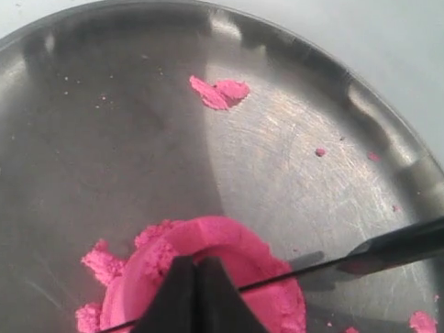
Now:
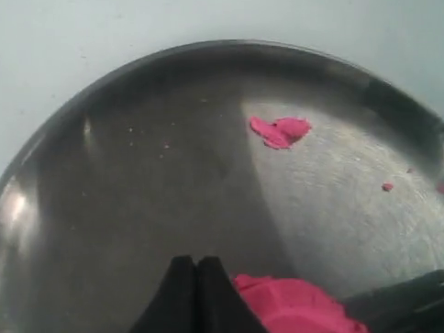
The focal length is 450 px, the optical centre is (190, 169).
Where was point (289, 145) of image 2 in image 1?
[227, 106]
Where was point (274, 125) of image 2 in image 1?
[214, 86]
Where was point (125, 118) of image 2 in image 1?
[59, 66]
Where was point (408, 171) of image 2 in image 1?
[341, 139]
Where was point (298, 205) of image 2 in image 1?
[233, 163]
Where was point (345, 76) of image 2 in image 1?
[286, 45]
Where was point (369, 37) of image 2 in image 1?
[314, 12]
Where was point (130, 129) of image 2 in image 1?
[65, 78]
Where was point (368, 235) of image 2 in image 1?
[298, 195]
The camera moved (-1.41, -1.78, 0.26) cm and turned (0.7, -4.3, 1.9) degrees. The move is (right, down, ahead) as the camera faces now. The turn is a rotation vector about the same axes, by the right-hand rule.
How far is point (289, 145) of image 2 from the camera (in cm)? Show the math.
In image 1: (227, 106)
Lens distortion: small
Corrected for the turn = (227, 106) rotated by (-0.7, 4.3, -1.9) degrees = (259, 109)
Disparity in y = 109 − 145 = -36 px
Pixels from centre = 109 − 169 = -60 px
Depth = (focal length × move down − pixels from centre × move ahead) / disparity = (450 × (-1.78) − (-60) × 0.26) / (-36) = (-801 − (-15.6)) / (-36) = -785.4 / (-36) = 21.8 cm
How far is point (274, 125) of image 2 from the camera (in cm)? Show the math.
In image 1: (214, 86)
Lens distortion: small
Corrected for the turn = (214, 86) rotated by (-0.7, 4.3, -1.9) degrees = (245, 90)
Disparity in y = 90 − 125 = -35 px
Pixels from centre = 90 − 169 = -79 px
Depth = (focal length × move down − pixels from centre × move ahead) / disparity = (450 × (-1.78) − (-79) × 0.26) / (-35) = (-801 − (-20.54)) / (-35) = -780.46 / (-35) = 22.3 cm
